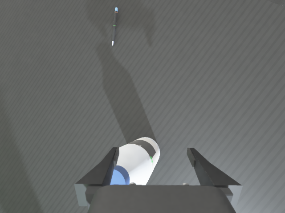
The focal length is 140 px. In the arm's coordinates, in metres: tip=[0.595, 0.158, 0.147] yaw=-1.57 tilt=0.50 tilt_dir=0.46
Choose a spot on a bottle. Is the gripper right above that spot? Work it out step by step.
Bottle: at (135, 162)
Going straight down, the gripper lands at: (164, 136)
Error right in the image ≈ -0.024 m
Error up in the image ≈ -0.019 m
Image right, in the arm's axes = (cos(yaw), sin(yaw)) = (cos(-1.57), sin(-1.57)) = (0.001, -1.000)
Image up, in the arm's axes = (-sin(yaw), cos(yaw)) = (1.000, 0.001)
Move = error right × image right + error up × image up = -0.024 × (0.001, -1.000) + (-0.019) × (1.000, 0.001) = (-0.019, 0.024) m
Goal = tip + move = (0.595, 0.158) + (-0.019, 0.024) = (0.576, 0.182) m
Length of the move = √((-0.019)² + 0.024²) = 0.031 m
Lined up (within 0.02 m)? 0.031 ≥ 0.02, so no
